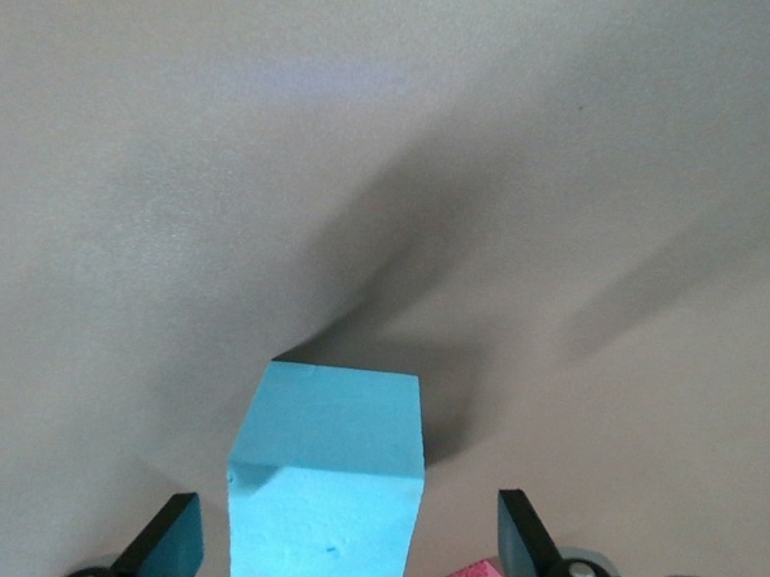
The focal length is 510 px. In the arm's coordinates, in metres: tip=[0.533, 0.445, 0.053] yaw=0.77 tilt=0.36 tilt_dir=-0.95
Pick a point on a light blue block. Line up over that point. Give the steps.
Light blue block: at (325, 461)
Going straight down, the gripper lands at: (351, 498)
Offset right in the image ≈ -0.008 m
Offset up in the image ≈ 0.013 m
Image right, in the arm's axes = (cos(yaw), sin(yaw)) = (cos(0.77), sin(0.77)) = (0.718, 0.696)
Image up, in the arm's axes = (-sin(yaw), cos(yaw)) = (-0.696, 0.718)
Move = offset right × image right + offset up × image up = -0.008 × (0.718, 0.696) + 0.013 × (-0.696, 0.718) = (-0.015, 0.004) m
Goal = tip + move = (0.533, 0.445) + (-0.015, 0.004) = (0.518, 0.449) m
Length of the move = √((-0.015)² + 0.004²) = 0.016 m
Lined up before the move (within 0.02 m)? 0.016 < 0.02, so yes
